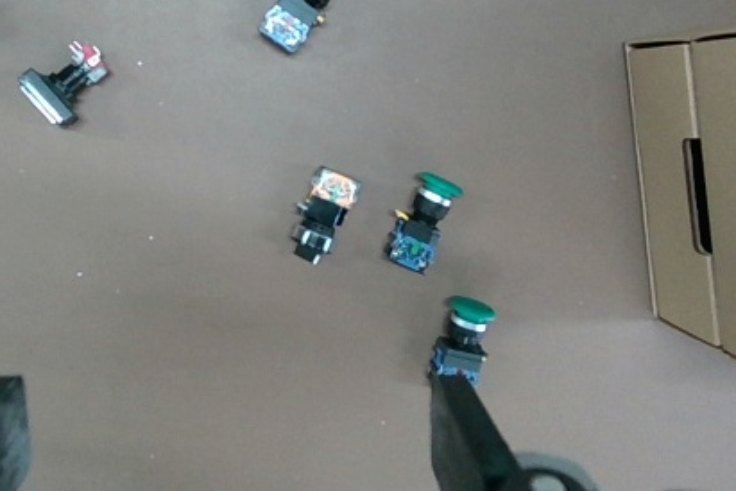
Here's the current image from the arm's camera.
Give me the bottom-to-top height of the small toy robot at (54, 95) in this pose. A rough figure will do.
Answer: Its top is 0.03 metres up.
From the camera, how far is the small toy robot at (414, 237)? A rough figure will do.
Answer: It's roughly 0.57 metres from the lens.
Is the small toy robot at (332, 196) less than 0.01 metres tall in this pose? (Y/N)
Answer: N
